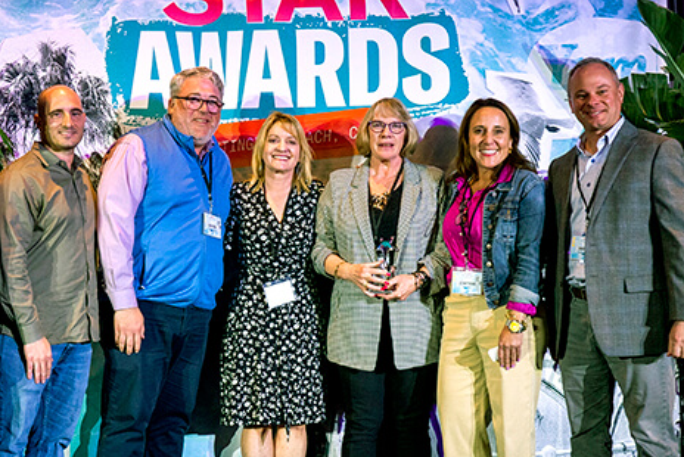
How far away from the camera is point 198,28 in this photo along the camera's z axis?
3.82 metres

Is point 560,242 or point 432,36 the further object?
point 432,36

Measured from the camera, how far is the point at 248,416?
3153 millimetres

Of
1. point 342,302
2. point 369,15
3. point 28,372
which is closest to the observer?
point 28,372

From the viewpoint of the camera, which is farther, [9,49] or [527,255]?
[9,49]

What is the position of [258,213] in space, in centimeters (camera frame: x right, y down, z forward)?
(-35, -7, 328)

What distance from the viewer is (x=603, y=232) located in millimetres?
2958

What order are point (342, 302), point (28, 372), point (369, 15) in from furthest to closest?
point (369, 15)
point (342, 302)
point (28, 372)

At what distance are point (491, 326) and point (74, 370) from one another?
1.62m

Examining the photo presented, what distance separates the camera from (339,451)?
3.73 metres

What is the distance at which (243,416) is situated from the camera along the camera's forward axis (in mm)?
3155

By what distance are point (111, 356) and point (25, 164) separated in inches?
32.5

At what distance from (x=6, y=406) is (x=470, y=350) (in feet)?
5.85

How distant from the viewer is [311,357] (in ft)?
10.7

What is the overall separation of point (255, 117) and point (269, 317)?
1.11m

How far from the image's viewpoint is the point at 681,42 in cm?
340

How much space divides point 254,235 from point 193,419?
106 cm

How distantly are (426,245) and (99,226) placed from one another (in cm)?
134

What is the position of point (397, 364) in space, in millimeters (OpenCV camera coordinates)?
(223, 557, 3198)

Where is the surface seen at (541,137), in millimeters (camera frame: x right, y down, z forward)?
(964, -439, 3910)

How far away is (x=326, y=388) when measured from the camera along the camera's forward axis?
12.2 feet

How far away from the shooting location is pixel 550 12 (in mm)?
3947
